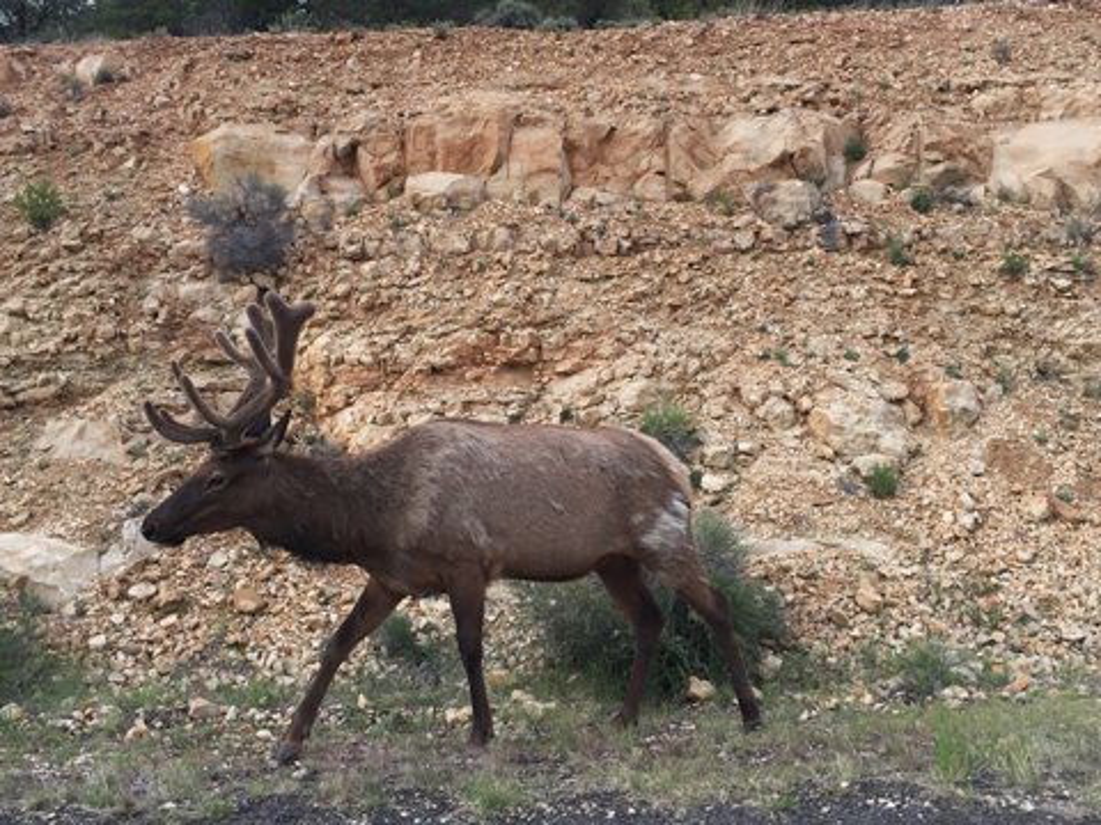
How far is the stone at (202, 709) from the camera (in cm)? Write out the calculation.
Edge pixels: (188, 707), (222, 707)
Physical span: about 23.5 cm
Span in pixels = 222 - 188 = 34 px
Focal length: about 1290 px
Depth = focal length * physical span / span in pixels = 1290 * 23.5 / 34 = 891.6 cm
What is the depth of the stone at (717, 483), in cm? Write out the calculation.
Edge pixels: (700, 481), (734, 484)
Physical span: about 31.1 cm
Span in pixels = sqrt((734 - 700)^2 + (484 - 481)^2) = 34 px
Depth = focal length * physical span / span in pixels = 1290 * 31.1 / 34 = 1180.0 cm
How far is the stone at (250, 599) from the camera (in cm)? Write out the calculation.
Edge pixels: (231, 600), (266, 600)
Physical span: about 29.1 cm
Span in pixels = 266 - 231 = 35 px
Depth = focal length * physical span / span in pixels = 1290 * 29.1 / 35 = 1072.5 cm
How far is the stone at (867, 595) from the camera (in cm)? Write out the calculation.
Edge pixels: (869, 572), (869, 613)
Physical span: about 32.3 cm
Span in pixels = 613 - 572 = 41 px
Depth = focal length * physical span / span in pixels = 1290 * 32.3 / 41 = 1016.3 cm
